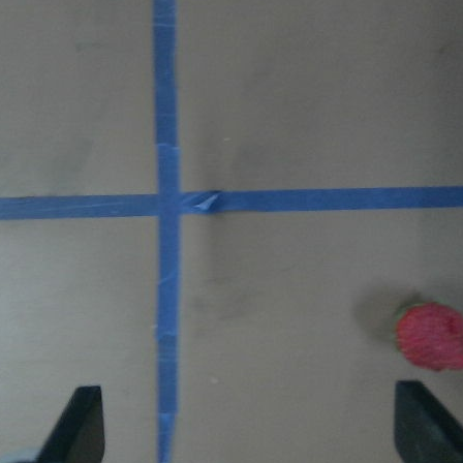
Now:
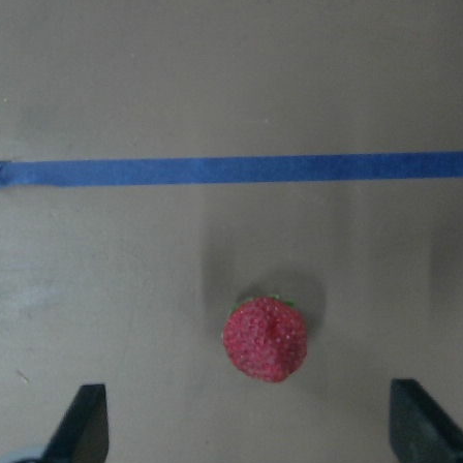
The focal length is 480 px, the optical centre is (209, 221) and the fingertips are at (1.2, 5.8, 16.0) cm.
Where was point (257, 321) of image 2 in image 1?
[438, 321]
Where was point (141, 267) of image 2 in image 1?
[323, 279]
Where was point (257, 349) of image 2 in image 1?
[442, 344]
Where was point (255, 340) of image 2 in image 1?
[439, 336]
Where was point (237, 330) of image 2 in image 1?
[415, 329]
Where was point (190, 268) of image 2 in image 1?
[364, 279]
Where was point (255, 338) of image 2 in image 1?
[438, 335]
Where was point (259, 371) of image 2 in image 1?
[445, 361]
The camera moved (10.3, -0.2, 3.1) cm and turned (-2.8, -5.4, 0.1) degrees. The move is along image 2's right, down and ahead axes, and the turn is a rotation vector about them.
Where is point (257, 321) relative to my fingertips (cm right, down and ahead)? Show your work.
Same point in image 1: (438, 321)
Lens distortion: small
Without the rotation = (438, 321) rotated by (2.8, 5.4, -0.1) degrees = (494, 301)
Shift in x = 494 - 257 = 237 px
Pixels from centre = 494 - 209 = 285 px
Depth = (focal length * move right - pixels from centre * move ahead) / shift = (480 * 10.3 - 285 * 3.1) / 237 = (4944 - 883.5) / 237 = 4060.5 / 237 = 17.1 cm
Right of the camera = (x - centre x) * depth / focal length = (257 - 209) * 17.1 / 480 = 1.7 cm
Down from the camera = (y - centre y) * depth / focal length = (321 - 221) * 17.1 / 480 = 3.6 cm
From the fingertips = (right, down, depth) - fingertips = (1.7, 3.6, 17.1) - (1.2, 5.8, 16.0) = (0.5, -2.2, 1.1) cm
Is that point where the fingertips would close? no
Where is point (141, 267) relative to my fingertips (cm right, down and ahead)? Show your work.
Same point in image 1: (323, 279)
Lens distortion: small
Without the rotation = (323, 279) rotated by (2.8, 5.4, -0.1) degrees = (371, 256)
Shift in x = 371 - 141 = 230 px
Pixels from centre = 371 - 209 = 162 px
Depth = (focal length * move right - pixels from centre * move ahead) / shift = (480 * 10.3 - 162 * 3.1) / 230 = (4944 - 502.2) / 230 = 4441.8 / 230 = 19.3 cm
Right of the camera = (x - centre x) * depth / focal length = (141 - 209) * 19.3 / 480 = -2.7 cm
Down from the camera = (y - centre y) * depth / focal length = (267 - 221) * 19.3 / 480 = 1.8 cm
From the fingertips = (right, down, depth) - fingertips = (-2.7, 1.8, 19.3) - (1.2, 5.8, 16.0) = (-3.9, -4.0, 3.3) cm
Is that point where the fingertips would close? no
